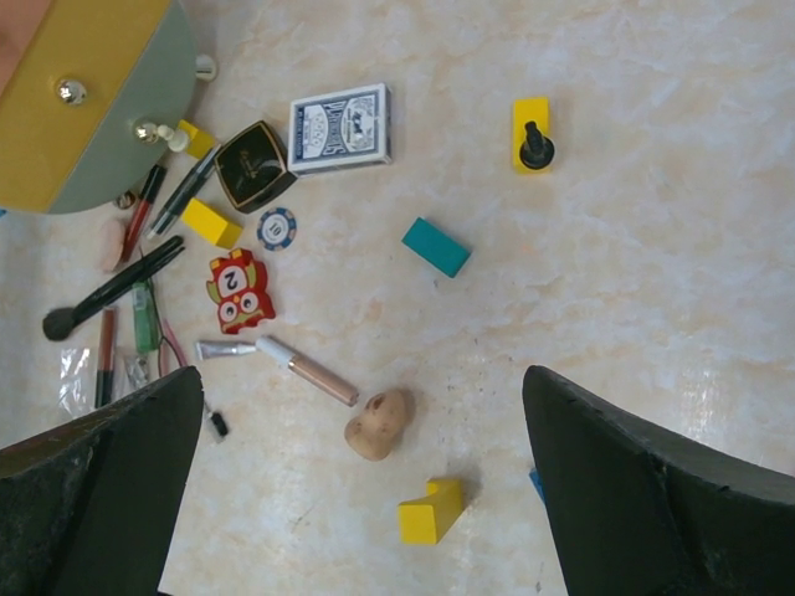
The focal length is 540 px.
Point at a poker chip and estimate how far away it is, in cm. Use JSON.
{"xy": [276, 232], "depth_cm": 48.8}
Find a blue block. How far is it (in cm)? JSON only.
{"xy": [432, 245], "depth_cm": 42.4}
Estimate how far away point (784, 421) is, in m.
0.341
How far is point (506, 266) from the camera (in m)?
0.414
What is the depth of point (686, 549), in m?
0.073
